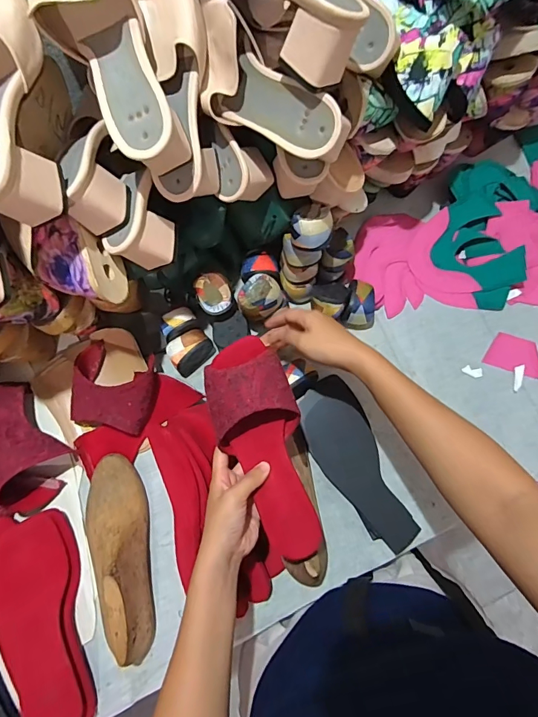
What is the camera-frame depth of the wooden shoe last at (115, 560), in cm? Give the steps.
Edges: (114, 454), (125, 667)
True span across the line of sight ~ 26.2 cm
Apparent span = sqrt((125 - 114)**2 + (667 - 454)**2) = 213 px
Focal length ~ 420 px
Depth = focal length * true span / apparent span = 420 * 26.2 / 213 = 51.7 cm
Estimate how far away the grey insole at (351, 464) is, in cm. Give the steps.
Edges: (315, 383), (397, 554)
True span across the line of sight ~ 25.7 cm
Apparent span = sqrt((397 - 315)**2 + (554 - 383)**2) = 190 px
Depth = focal length * true span / apparent span = 420 * 25.7 / 190 = 56.8 cm
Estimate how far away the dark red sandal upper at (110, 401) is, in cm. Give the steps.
Edges: (99, 341), (99, 427)
True span across the line of sight ~ 11.6 cm
Apparent span = 427 - 341 = 86 px
Depth = focal length * true span / apparent span = 420 * 11.6 / 86 = 56.7 cm
